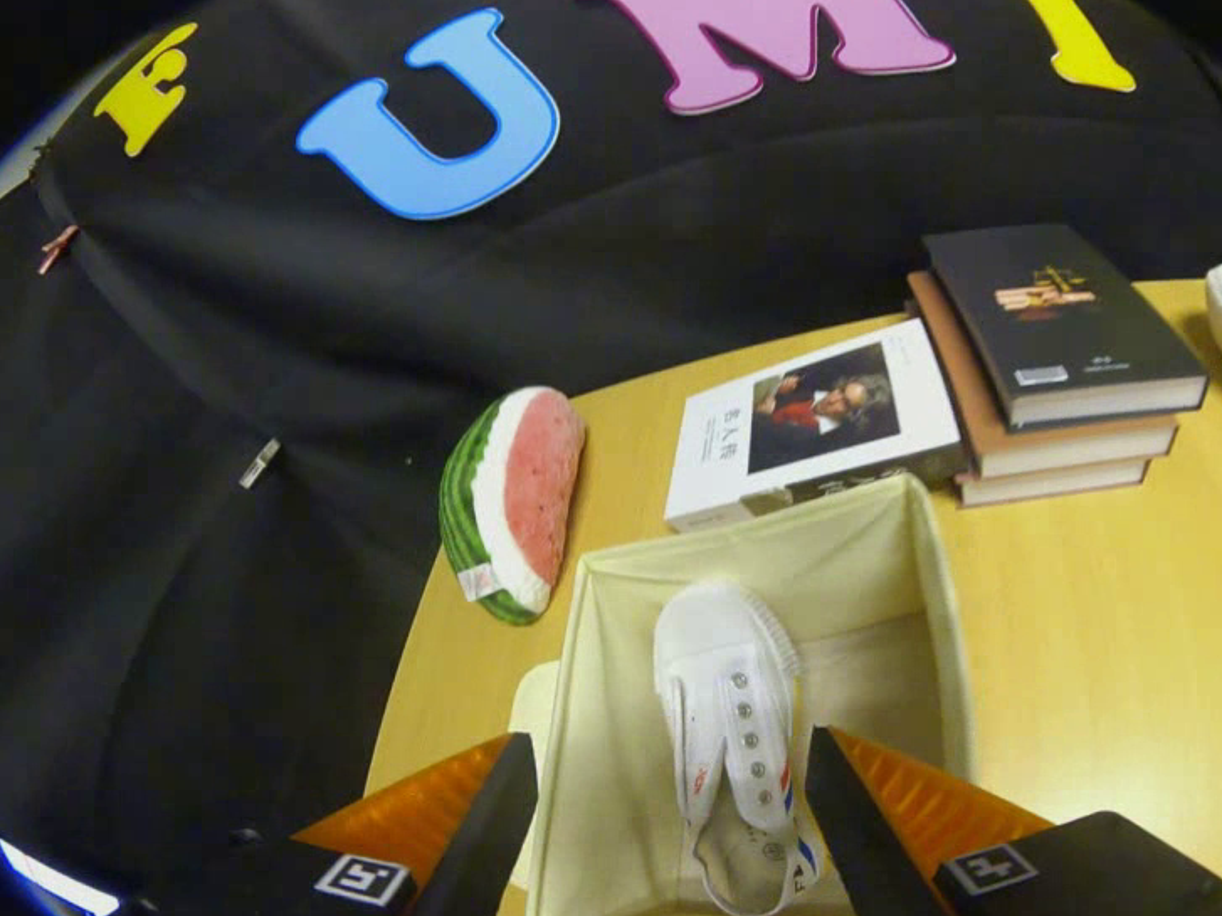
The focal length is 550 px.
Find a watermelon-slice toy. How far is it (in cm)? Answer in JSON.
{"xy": [515, 500], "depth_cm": 54.4}
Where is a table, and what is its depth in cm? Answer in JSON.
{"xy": [1111, 624], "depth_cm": 29.9}
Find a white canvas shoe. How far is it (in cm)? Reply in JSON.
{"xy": [735, 728], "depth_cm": 29.1}
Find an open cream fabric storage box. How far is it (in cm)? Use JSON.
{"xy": [950, 642], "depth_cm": 20.8}
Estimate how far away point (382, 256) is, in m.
0.616
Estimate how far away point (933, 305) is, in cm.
43.8
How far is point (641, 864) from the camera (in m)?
0.294
